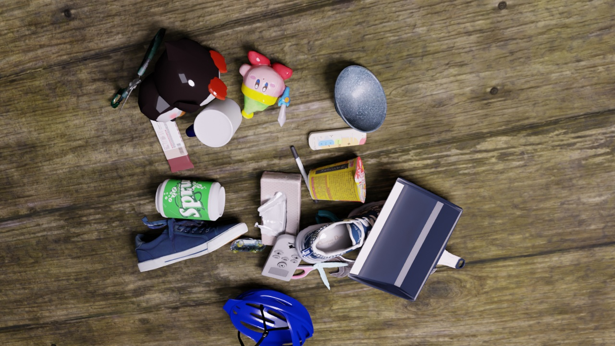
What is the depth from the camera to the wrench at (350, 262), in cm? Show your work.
Opposite edges: (330, 272), (436, 267)
Physical size across the view ≈ 26.3 cm
Size in the image = sqrt((436 - 330)^2 + (272 - 267)^2) = 106 px
Focal length ≈ 440 px
Depth = focal length * physical size / size in the image = 440 * 26.3 / 106 = 109.2 cm
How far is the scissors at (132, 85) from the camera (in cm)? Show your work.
Opposite edges: (165, 32), (113, 108)
Physical size across the view ≈ 18.5 cm
Size in the image = sqrt((165 - 113)^2 + (108 - 32)^2) = 92 px
Depth = focal length * physical size / size in the image = 440 * 18.5 / 92 = 88.5 cm
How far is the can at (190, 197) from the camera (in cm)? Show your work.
Opposite edges: (155, 197), (225, 201)
Physical size across the view ≈ 15.9 cm
Size in the image = sqrt((225 - 155)^2 + (201 - 197)^2) = 70 px
Depth = focal length * physical size / size in the image = 440 * 15.9 / 70 = 99.9 cm
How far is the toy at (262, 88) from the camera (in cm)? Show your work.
Opposite edges: (250, 50), (250, 118)
Physical size across the view ≈ 13.9 cm
Size in the image = 118 - 50 = 68 px
Depth = focal length * physical size / size in the image = 440 * 13.9 / 68 = 89.9 cm
